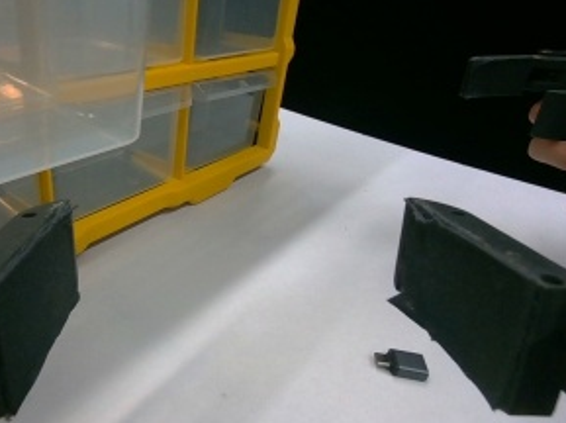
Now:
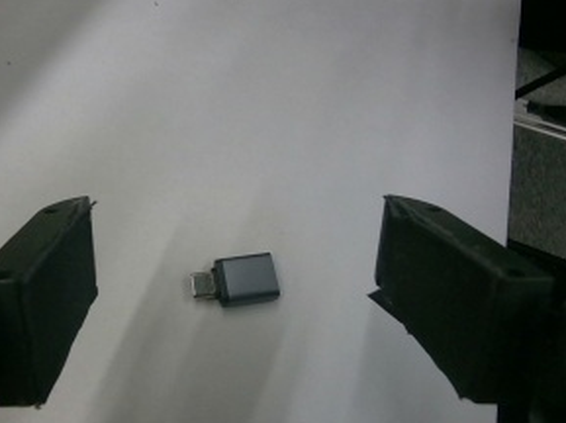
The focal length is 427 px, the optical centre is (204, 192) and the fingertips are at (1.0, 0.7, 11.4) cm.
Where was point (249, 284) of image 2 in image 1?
[410, 367]
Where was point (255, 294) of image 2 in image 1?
[413, 372]
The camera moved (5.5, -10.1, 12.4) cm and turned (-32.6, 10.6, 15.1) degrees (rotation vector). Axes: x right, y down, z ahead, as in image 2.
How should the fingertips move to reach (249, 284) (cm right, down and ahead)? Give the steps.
Same point in image 1: (410, 367)
Lens distortion: small
With the camera's turn undone = (410, 367) rotated by (32.6, -10.6, -15.1) degrees = (318, 69)
Parallax in y = 69 − 284 = -215 px
Pixels from centre = 69 − 192 = -123 px
Depth = (focal length × move down − pixels from centre × move ahead) ÷ parallax = (427 × (-10.1) − (-123) × 12.4) ÷ (-215) = (-4312.7 − (-1525.2)) ÷ (-215) = -2787.5 ÷ (-215) = 13.0 cm
Right of the camera = (x − centre x) × depth ÷ focal length = (249 − 204) × 13.0 ÷ 427 = 1.4 cm
Down from the camera = (y − centre y) × depth ÷ focal length = (284 − 192) × 13.0 ÷ 427 = 2.8 cm
Offset = (right, down, depth) − fingertips = (1.4, 2.8, 13.0) − (1.0, 0.7, 11.4) = (0.4, 2.1, 1.6) cm
Would closing now pinch that exact spot? no
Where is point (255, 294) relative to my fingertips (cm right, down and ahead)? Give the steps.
Same point in image 1: (413, 372)
Lens distortion: small
With the camera's turn undone = (413, 372) rotated by (32.6, -10.6, -15.1) degrees = (320, 73)
Parallax in y = 73 − 294 = -221 px
Pixels from centre = 73 − 192 = -119 px
Depth = (focal length × move down − pixels from centre × move ahead) ÷ parallax = (427 × (-10.1) − (-119) × 12.4) ÷ (-221) = (-4312.7 − (-1475.6)) ÷ (-221) = -2837.1 ÷ (-221) = 12.8 cm
Right of the camera = (x − centre x) × depth ÷ focal length = (255 − 204) × 12.8 ÷ 427 = 1.5 cm
Down from the camera = (y − centre y) × depth ÷ focal length = (294 − 192) × 12.8 ÷ 427 = 3.1 cm
Offset = (right, down, depth) − fingertips = (1.5, 3.1, 12.8) − (1.0, 0.7, 11.4) = (0.5, 2.4, 1.4) cm
Would closing now pinch that exact spot? no
